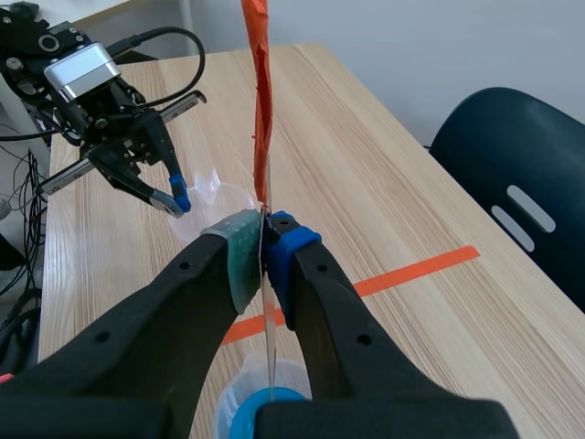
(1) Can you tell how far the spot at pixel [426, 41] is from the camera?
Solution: Looks like 89.3 centimeters.
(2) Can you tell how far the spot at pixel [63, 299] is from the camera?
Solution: Looks like 41.0 centimeters.
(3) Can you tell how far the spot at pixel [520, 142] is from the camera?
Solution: Looks like 62.2 centimeters.
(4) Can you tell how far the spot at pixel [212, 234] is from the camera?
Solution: Looks like 10.1 centimeters.
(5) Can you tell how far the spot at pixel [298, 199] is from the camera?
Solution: Looks like 52.9 centimeters.
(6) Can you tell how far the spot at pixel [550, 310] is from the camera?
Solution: Looks like 42.8 centimeters.
